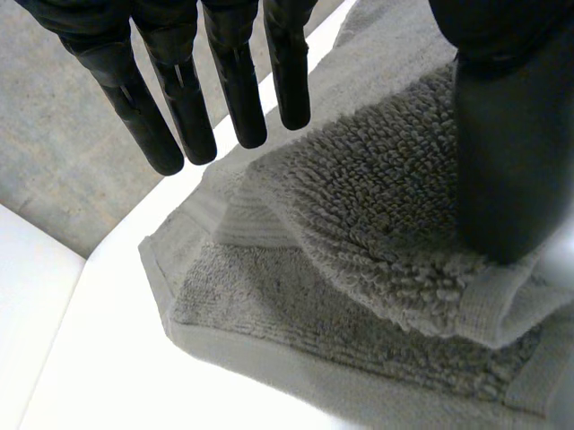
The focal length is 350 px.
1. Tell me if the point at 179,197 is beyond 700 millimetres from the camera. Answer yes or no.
no
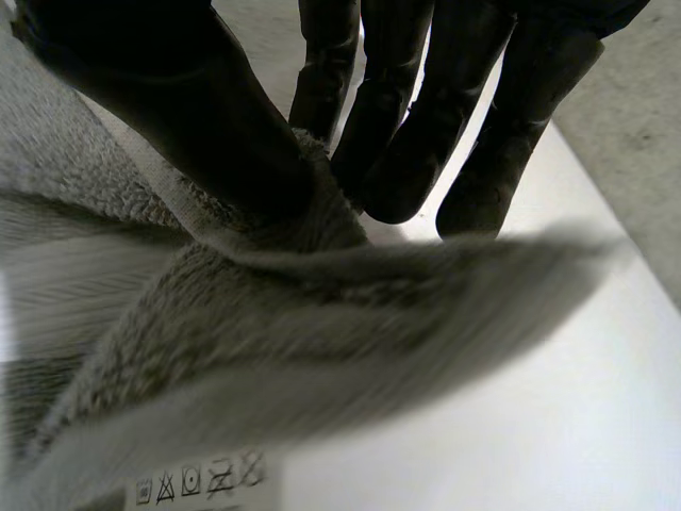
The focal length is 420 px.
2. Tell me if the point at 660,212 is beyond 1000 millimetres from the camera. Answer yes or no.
no
